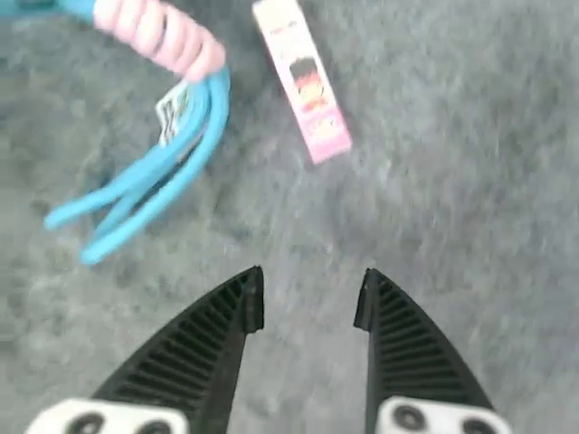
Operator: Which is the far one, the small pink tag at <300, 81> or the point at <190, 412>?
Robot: small pink tag at <300, 81>
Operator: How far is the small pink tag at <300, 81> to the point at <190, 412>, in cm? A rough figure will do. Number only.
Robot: 12
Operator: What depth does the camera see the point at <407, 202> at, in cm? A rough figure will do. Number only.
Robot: 18
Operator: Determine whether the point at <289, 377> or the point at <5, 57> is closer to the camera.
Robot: point at <5, 57>
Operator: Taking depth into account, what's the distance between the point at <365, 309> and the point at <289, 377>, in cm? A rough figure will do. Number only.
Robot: 9
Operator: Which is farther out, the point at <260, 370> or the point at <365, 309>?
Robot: point at <260, 370>
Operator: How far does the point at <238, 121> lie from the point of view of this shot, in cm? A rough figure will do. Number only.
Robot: 17
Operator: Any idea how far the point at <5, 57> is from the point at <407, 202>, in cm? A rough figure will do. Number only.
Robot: 17
